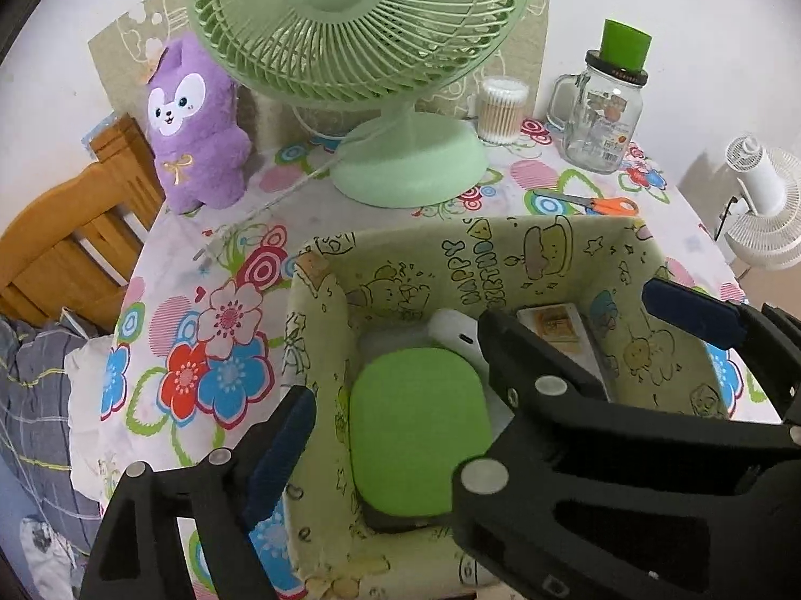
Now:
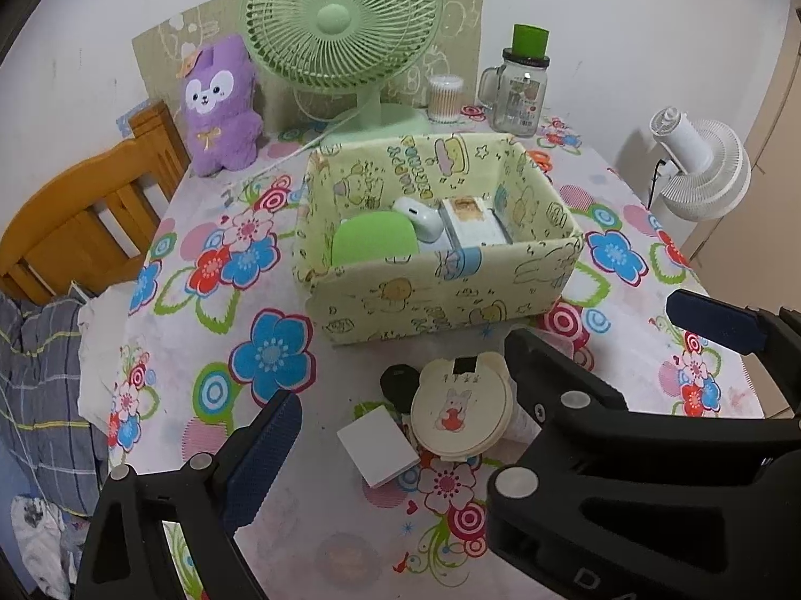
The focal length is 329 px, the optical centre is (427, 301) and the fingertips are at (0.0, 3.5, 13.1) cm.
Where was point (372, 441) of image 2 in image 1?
out of view
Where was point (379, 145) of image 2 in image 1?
[424, 236]
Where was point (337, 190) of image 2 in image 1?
[352, 299]
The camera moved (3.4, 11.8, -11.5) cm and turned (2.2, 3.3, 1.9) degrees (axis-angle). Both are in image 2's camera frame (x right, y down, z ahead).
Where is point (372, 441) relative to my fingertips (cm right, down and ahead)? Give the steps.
In image 1: out of view, so can't triangulate
Depth by eye ≈ 20.3 cm
Right of the camera ≈ -3.7 cm
Down from the camera ≈ 9.3 cm
Offset = (right, down, depth) - fingertips = (-3.7, 9.3, 20.3) - (0.0, 3.5, 13.1) = (-3.7, 5.8, 7.2) cm
Between the fingers? no
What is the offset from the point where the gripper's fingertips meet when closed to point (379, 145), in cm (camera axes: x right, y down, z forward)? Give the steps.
In image 1: (424, 236)
Lens distortion: too large to triangulate
Depth by eye ≈ 27.4 cm
Right of the camera ≈ -4.4 cm
Down from the camera ≈ -14.2 cm
Offset = (right, down, depth) - fingertips = (-4.4, -14.2, 27.4) - (0.0, 3.5, 13.1) = (-4.4, -17.7, 14.3) cm
Between the fingers? no
